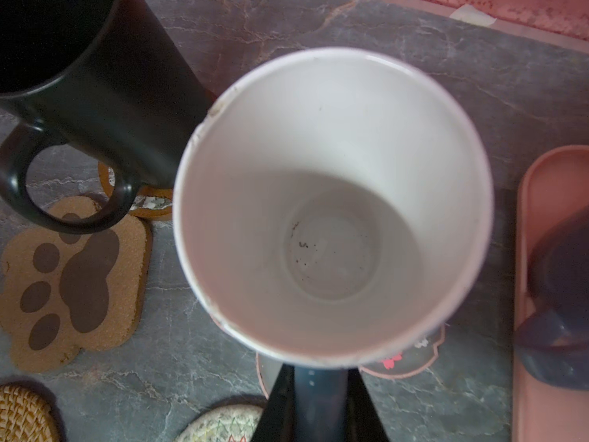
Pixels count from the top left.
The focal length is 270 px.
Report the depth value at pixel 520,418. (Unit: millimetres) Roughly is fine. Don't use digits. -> one hundred thirty-two millimetres
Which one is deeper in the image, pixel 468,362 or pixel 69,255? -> pixel 69,255
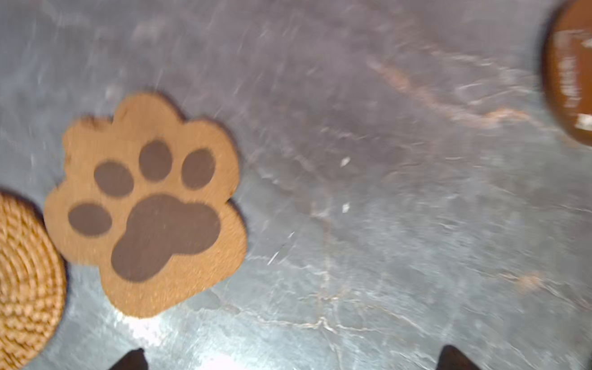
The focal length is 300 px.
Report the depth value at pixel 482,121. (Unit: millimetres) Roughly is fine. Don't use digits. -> two hundred eighteen millimetres
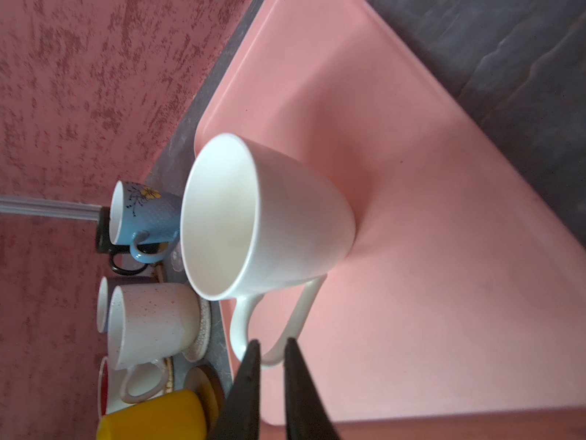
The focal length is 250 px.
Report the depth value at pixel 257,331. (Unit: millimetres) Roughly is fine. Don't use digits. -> two hundred fifty millimetres
